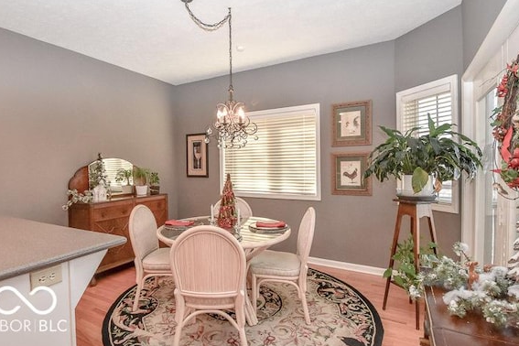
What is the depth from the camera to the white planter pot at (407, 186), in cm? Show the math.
Edge pixels: (395, 190), (435, 192)
Actual size across the line of sight: about 34.2 cm
Apparent size = sqrt((435 - 395)^2 + (192 - 190)^2) = 40 px
Focal length: about 290 px
Distance = focal length * actual size / apparent size = 290 * 34.2 / 40 = 247.9 cm
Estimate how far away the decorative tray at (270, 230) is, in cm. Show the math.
Edge pixels: (248, 227), (288, 228)
Actual size across the line of sight: about 36.3 cm
Apparent size = sqrt((288 - 248)^2 + (228 - 227)^2) = 40 px
Distance = focal length * actual size / apparent size = 290 * 36.3 / 40 = 263.2 cm
